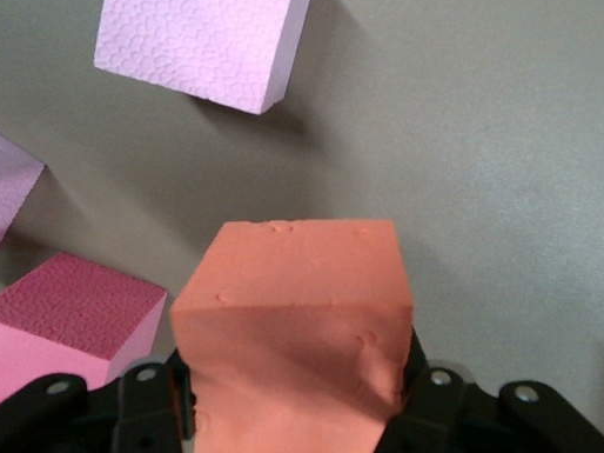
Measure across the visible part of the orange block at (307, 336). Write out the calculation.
True span ≈ 5.7 cm
Edge pixels: (175, 336), (410, 336)
Span in pixels = 410 - 175 = 235 px
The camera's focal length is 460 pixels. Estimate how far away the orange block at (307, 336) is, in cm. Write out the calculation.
Distance = focal length * true span / span in pixels = 460 * 5.7 / 235 = 11.2 cm
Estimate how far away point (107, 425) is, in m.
0.10
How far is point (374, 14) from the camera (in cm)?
20.5
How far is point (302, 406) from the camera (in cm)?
11.7
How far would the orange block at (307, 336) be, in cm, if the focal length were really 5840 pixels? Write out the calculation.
Distance = focal length * true span / span in pixels = 5840 * 5.7 / 235 = 141.7 cm
